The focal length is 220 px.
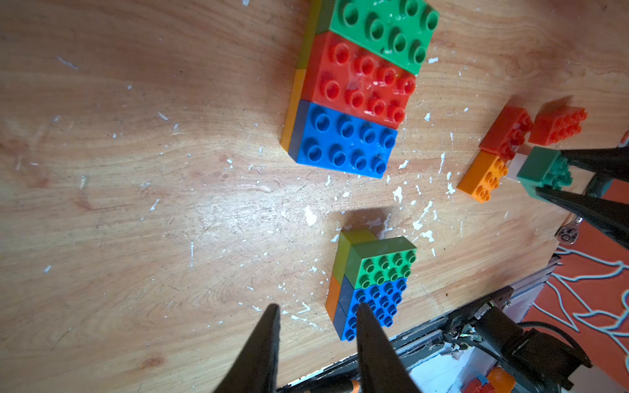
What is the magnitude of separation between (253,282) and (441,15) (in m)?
0.254

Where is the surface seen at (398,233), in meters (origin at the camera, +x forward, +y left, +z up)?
(0.251, -0.092, -0.045)

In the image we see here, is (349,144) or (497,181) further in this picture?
(497,181)

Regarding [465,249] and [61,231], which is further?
[465,249]

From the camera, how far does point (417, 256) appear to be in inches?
11.25

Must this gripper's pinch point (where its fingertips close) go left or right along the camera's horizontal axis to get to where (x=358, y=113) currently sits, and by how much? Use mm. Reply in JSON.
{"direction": "right", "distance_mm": 23}

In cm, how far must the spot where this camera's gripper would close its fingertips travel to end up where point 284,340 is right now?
18.5

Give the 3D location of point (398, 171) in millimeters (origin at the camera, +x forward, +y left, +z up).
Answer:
(213, -78, 17)

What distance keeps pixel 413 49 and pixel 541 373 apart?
51.9 cm

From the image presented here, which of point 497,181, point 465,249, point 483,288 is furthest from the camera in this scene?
point 483,288

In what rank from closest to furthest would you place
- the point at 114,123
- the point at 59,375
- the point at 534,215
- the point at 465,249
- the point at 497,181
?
the point at 114,123 < the point at 59,375 < the point at 497,181 < the point at 465,249 < the point at 534,215

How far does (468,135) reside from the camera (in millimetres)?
234

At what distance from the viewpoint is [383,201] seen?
22.2 centimetres

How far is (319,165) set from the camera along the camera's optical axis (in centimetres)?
13.0

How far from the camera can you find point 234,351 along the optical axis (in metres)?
0.218

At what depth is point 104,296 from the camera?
0.149m

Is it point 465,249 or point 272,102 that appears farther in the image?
point 465,249

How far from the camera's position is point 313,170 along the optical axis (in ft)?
0.578

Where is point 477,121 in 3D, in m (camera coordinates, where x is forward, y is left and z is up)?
(0.231, -0.167, 0.068)

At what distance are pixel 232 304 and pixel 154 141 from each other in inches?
5.53

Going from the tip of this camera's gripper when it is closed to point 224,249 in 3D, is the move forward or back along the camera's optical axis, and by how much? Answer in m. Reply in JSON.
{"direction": "forward", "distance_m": 0.076}

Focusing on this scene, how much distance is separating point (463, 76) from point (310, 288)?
23.9cm

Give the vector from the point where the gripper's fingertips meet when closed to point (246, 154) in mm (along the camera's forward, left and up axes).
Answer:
(55, 48, 74)

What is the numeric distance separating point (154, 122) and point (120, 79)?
0.074 feet

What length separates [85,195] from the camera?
0.405 feet

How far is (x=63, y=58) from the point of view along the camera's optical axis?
0.101 m
